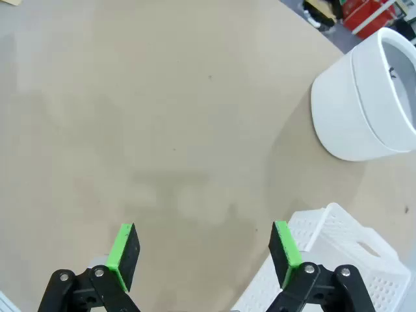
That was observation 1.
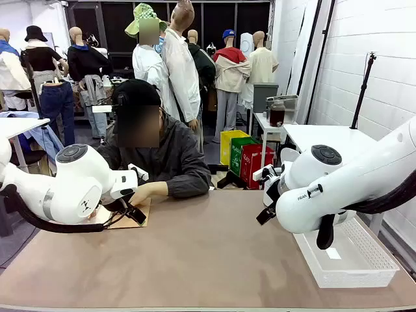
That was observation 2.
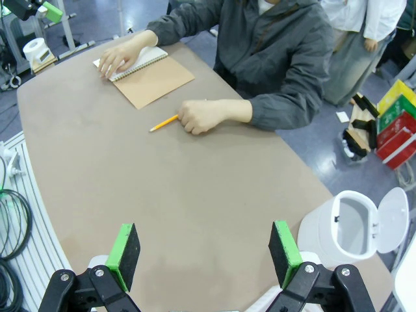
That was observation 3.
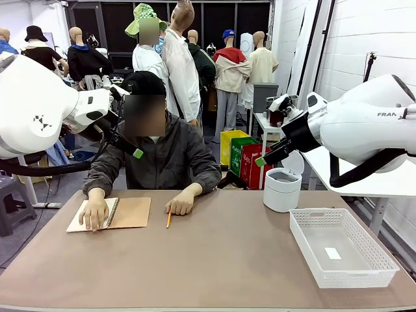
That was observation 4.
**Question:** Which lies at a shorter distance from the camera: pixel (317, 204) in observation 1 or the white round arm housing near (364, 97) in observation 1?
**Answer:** white round arm housing near (364, 97) in observation 1

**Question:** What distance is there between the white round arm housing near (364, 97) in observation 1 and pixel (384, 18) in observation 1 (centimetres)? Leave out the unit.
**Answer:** 196.5

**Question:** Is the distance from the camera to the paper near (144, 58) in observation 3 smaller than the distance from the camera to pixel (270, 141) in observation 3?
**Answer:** no

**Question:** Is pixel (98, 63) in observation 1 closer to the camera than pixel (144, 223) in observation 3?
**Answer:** yes

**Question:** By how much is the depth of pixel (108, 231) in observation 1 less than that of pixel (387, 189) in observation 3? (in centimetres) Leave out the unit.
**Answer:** 146.4

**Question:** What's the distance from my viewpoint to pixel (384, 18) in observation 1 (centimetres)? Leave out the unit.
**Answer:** 123.8

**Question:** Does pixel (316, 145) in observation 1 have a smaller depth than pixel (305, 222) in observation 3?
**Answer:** yes

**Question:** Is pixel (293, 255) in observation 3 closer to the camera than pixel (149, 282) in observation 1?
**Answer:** yes

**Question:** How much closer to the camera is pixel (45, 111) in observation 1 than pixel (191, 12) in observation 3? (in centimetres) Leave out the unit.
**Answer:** 44.5

